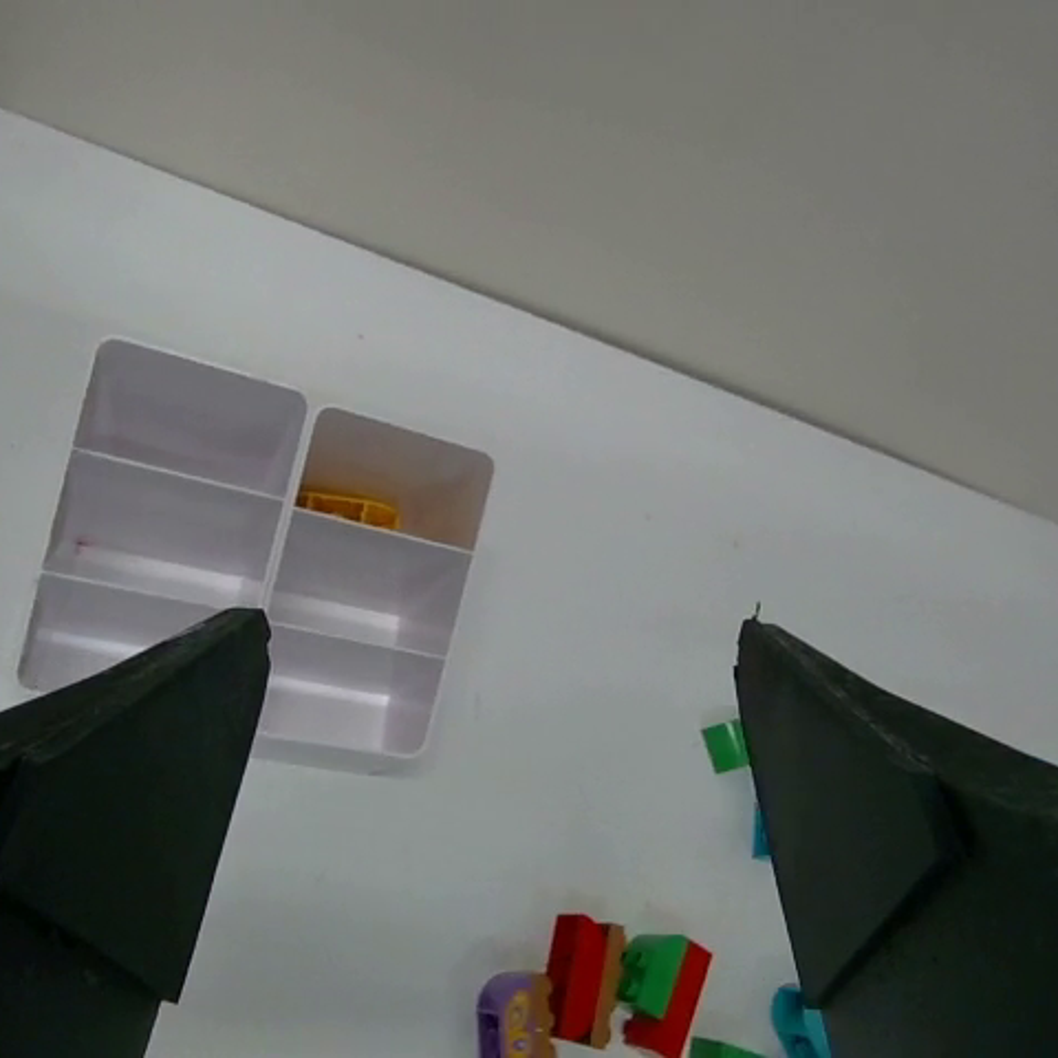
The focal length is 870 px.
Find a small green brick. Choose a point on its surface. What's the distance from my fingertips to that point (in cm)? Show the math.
Where the fingertips would meet: pixel (495, 634), depth: about 14.9 cm
Small green brick: pixel (651, 959), depth: about 49.3 cm
Forward = object depth - fingertip depth = 49.3 - 14.9 = 34.4 cm
Right of the fingertips: about 7.5 cm
Down from the fingertips: about 22.6 cm
Total distance = sqrt(forward^2 + right^2 + down^2) = sqrt(34.4^2 + 7.5^2 + 22.6^2) = 41.8 cm
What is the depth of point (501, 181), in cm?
56.6
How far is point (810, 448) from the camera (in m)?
0.768
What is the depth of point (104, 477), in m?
0.390
